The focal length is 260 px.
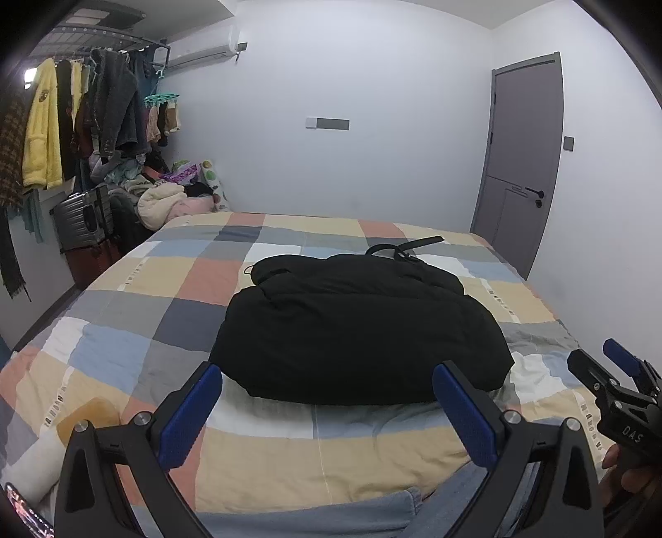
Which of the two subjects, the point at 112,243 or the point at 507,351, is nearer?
the point at 507,351

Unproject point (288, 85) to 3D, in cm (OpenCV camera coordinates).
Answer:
(-32.3, -163.7, 153.7)

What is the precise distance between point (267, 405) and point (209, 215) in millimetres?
1137

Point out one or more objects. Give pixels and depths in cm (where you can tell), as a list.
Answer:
- suitcase (83, 215)
- large black padded garment (360, 331): 36.8 cm
- checked quilt (145, 331): 49.2 cm
- grey door (521, 166): 126.7 cm
- black belt (408, 246): 97.8 cm

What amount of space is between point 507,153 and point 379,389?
82.10 inches

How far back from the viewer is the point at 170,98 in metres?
1.270

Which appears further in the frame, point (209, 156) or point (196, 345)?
point (209, 156)

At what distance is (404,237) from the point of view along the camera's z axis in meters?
1.088

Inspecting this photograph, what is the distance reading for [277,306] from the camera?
1.315 ft

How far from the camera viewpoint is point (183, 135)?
1707 mm

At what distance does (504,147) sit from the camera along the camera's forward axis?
1431 millimetres

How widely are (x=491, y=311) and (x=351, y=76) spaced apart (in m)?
1.970

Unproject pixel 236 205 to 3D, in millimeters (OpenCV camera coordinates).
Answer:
(-838, -760, 2100)

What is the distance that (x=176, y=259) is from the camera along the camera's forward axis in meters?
0.801

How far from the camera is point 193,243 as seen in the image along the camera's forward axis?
92.3 centimetres

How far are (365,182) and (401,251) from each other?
51.59 inches

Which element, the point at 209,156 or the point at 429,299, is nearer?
the point at 429,299

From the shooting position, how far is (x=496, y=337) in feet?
1.343
